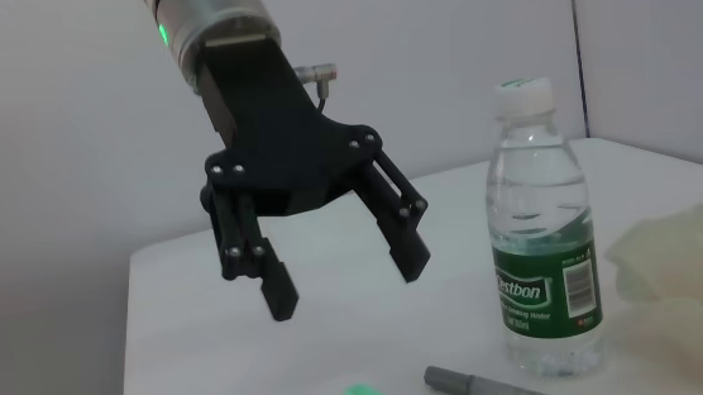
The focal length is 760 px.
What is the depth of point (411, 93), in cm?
95.0
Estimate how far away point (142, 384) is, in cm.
56.0
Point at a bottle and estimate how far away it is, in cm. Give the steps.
Location: (539, 209)
Endpoints: (522, 79), (559, 376)
Size in the image = sqrt((559 - 522)^2 + (376 - 79)^2) = 299 px
True size: about 18.1 cm
Distance from the camera = focal length * true size / size in the image = 760 * 18.1 / 299 = 46.0 cm
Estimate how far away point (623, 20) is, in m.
0.880
